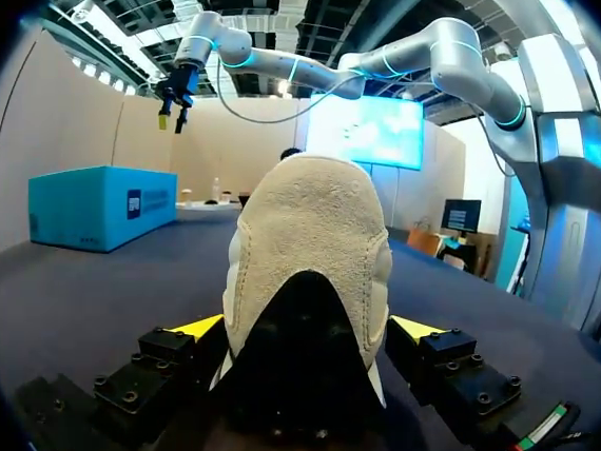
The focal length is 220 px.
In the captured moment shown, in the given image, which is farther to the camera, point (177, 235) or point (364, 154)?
point (364, 154)

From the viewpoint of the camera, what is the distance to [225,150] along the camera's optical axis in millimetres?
2232

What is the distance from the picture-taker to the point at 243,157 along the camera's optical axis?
223.7 cm

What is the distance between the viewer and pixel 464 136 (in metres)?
2.49

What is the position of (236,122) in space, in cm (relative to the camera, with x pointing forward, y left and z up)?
(219.0, 70.2, 112.6)

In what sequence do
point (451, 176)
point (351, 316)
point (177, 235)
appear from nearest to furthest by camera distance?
point (351, 316), point (177, 235), point (451, 176)

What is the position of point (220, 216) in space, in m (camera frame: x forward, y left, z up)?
(0.763, 0.284, 0.033)

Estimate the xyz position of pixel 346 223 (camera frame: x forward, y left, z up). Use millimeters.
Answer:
(62, -13, 0)

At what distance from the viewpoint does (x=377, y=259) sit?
6.6cm

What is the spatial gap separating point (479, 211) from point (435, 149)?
2.940 feet

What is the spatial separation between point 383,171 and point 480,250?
153.2 centimetres

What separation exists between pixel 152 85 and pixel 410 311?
647.1cm

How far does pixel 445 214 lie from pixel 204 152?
292.6 cm

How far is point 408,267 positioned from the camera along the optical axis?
1.178 ft

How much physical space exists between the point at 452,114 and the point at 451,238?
3.22 m

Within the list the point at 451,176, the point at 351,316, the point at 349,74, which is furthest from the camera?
the point at 451,176

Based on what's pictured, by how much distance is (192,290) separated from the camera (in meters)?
0.21

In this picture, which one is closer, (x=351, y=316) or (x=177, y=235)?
(x=351, y=316)

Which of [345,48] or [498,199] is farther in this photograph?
[345,48]

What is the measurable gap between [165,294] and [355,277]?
0.688ft

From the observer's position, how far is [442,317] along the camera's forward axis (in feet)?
0.60

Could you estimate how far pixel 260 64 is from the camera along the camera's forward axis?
550mm

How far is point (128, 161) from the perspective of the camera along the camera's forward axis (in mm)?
1795
